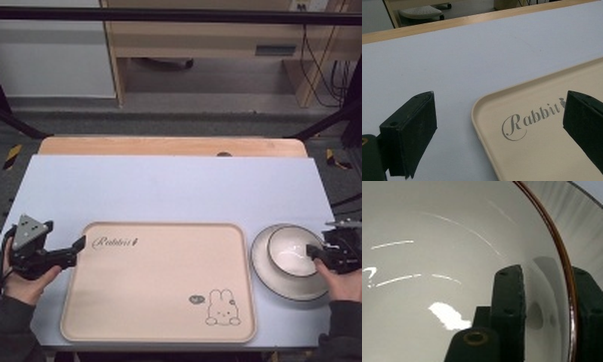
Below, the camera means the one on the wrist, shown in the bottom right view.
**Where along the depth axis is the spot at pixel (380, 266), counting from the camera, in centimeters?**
13.7 cm or so.

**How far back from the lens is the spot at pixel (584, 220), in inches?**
It's 5.1 in away.

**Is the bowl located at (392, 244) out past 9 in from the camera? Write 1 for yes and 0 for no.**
0

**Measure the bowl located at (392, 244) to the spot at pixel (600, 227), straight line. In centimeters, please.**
approx 8.9 cm

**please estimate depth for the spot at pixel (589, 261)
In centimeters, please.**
13.1 cm from the camera.

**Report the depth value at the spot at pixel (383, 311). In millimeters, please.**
The camera is 142 mm from the spot at pixel (383, 311).

